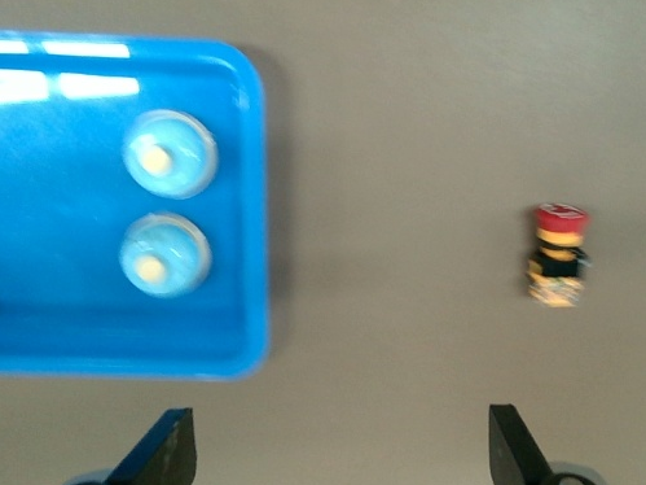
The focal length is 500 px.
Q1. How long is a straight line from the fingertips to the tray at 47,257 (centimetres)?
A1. The tray at 47,257 is 36.4 centimetres away.

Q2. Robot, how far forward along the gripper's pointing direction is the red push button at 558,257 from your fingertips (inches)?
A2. About 9.2 inches along the axis.

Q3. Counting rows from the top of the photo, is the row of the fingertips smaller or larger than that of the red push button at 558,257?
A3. The row number is larger for the fingertips.

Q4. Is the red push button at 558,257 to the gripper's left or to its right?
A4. Should be right.

